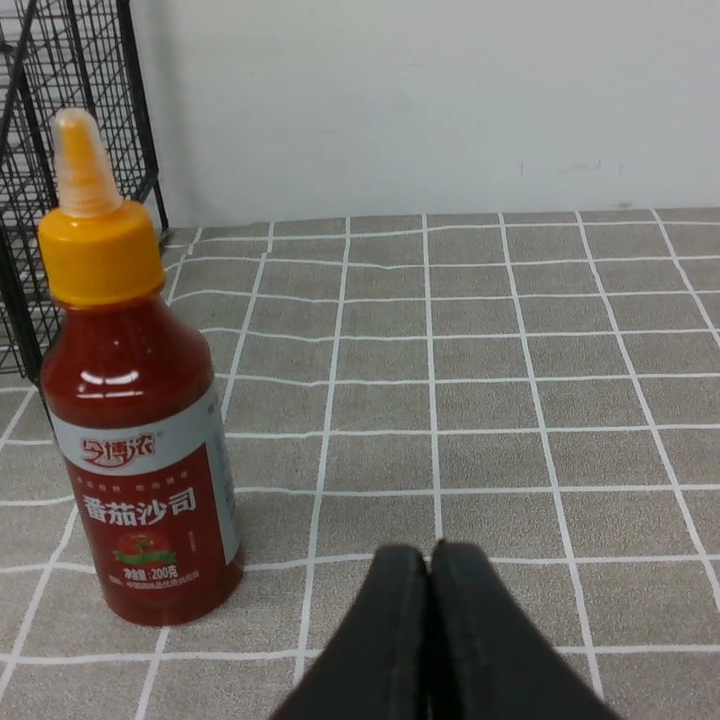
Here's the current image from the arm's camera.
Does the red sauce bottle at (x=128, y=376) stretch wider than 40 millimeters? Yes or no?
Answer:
Yes
